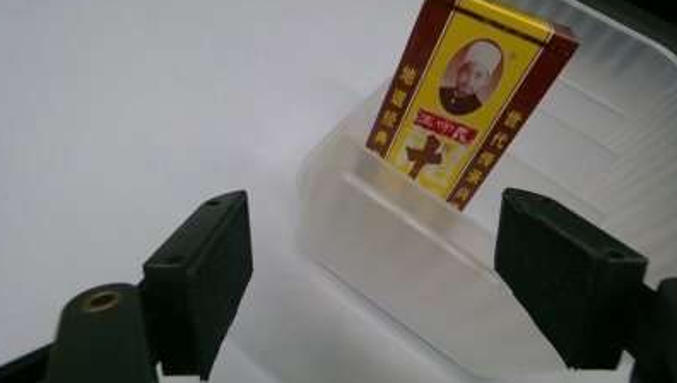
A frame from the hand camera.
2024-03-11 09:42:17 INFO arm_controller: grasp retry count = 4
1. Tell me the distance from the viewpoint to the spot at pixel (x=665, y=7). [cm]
132.2
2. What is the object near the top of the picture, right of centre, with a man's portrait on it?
A small printed packaging box
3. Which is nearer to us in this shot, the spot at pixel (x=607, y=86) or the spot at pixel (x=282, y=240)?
spot at pixel (x=282, y=240)
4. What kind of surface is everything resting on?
A plain, pale white surface
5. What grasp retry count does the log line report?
4 retries
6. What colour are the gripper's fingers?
The gripper's fingers are black.
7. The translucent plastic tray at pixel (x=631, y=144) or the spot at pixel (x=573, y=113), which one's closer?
translucent plastic tray at pixel (x=631, y=144)
